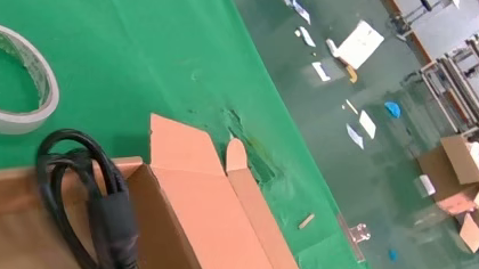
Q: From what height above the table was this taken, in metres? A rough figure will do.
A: 0.26 m
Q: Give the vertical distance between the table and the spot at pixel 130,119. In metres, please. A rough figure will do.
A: 0.00 m
